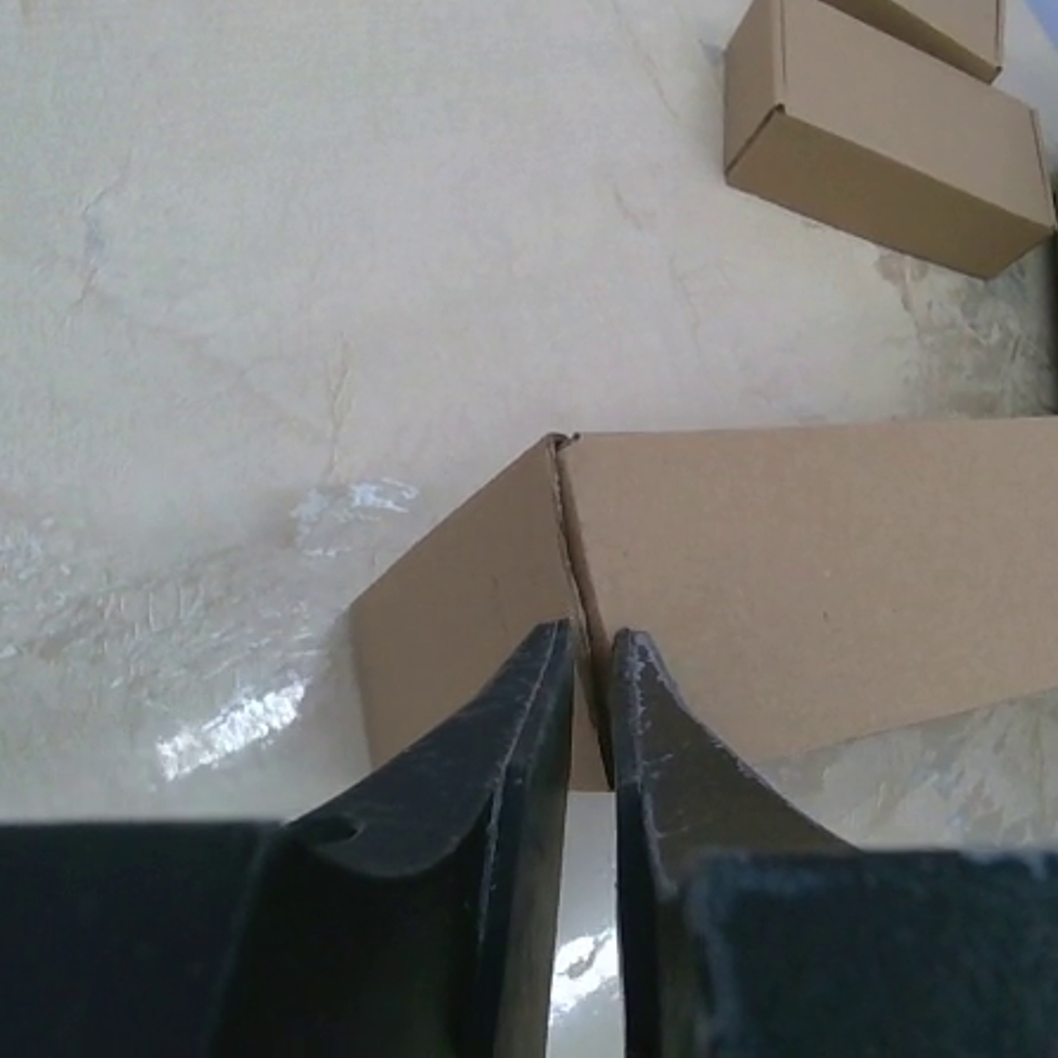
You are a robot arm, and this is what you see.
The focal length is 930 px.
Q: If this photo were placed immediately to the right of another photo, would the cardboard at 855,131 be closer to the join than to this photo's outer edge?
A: no
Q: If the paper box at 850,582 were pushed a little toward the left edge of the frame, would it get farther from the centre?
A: no
